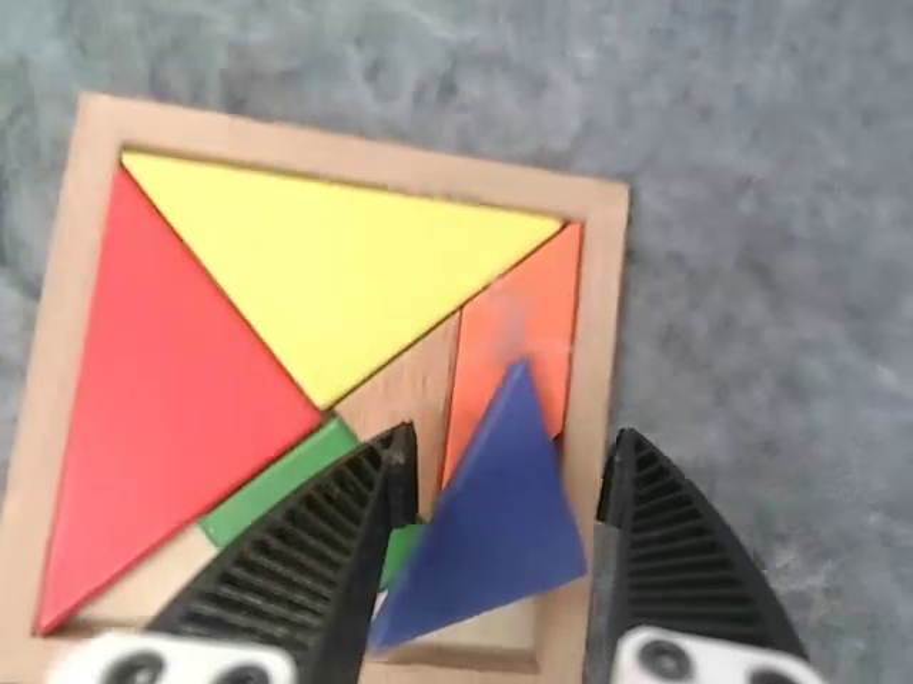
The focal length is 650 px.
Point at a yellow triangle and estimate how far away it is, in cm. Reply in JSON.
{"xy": [343, 272], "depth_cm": 14.7}
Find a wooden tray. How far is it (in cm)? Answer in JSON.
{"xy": [357, 141], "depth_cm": 15.0}
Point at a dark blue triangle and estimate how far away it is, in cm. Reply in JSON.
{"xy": [492, 527], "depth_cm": 13.8}
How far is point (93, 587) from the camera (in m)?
0.136
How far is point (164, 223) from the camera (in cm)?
14.3
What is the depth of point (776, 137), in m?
0.169
